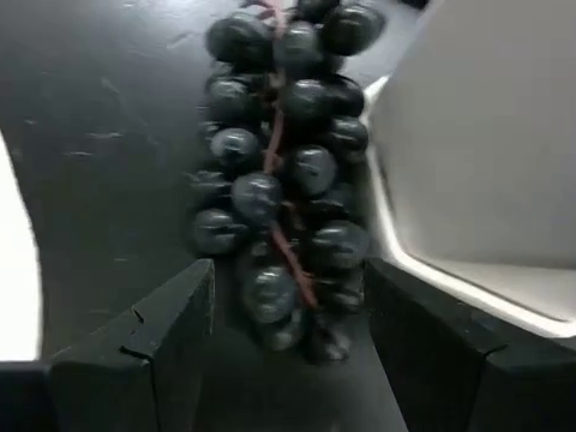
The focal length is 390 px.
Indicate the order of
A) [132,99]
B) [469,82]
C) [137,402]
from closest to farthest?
[137,402] < [469,82] < [132,99]

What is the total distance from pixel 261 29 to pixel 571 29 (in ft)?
0.323

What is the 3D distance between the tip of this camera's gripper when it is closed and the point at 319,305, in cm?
3.4

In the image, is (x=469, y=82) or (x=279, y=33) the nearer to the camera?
(x=469, y=82)

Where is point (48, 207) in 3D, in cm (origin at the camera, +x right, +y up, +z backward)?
(-9.6, 0.4, -15.0)

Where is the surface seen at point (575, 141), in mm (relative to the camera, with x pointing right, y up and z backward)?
(55, 14, -79)

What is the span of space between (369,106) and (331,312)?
0.250ft

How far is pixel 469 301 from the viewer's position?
0.136 meters

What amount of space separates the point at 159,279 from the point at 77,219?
0.041 metres

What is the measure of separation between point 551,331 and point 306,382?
0.274ft

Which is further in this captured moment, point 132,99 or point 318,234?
point 132,99

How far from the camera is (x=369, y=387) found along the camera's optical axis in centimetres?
14.9

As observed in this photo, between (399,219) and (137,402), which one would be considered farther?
(399,219)

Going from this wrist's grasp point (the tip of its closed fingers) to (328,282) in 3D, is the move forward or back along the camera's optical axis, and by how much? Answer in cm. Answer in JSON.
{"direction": "forward", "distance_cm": 2.7}

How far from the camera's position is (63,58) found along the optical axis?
0.574 ft

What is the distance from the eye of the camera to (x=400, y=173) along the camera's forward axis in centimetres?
13.5

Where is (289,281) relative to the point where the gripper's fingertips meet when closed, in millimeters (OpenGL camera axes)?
(-2, -4, -23)

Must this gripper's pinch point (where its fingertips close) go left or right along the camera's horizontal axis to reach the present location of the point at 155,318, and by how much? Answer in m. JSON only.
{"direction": "left", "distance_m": 0.027}

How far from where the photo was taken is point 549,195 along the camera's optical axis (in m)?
0.089

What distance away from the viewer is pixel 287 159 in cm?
14.0

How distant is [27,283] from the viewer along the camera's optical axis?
0.440 ft

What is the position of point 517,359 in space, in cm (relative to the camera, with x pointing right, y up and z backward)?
(3.4, -2.1, -5.9)

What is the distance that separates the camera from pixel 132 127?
6.65 inches

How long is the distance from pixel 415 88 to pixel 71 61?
155 millimetres

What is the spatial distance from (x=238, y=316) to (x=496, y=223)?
0.092 meters

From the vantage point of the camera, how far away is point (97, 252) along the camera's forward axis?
14.7 cm

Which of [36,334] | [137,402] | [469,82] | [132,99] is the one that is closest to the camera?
[137,402]
